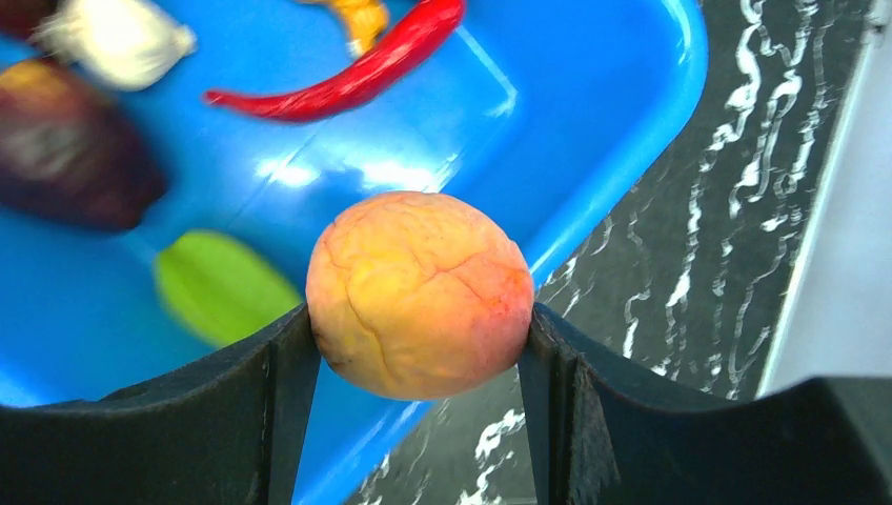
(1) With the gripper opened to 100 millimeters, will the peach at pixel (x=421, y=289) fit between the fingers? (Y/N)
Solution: Y
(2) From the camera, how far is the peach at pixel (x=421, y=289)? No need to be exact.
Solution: 0.11 meters
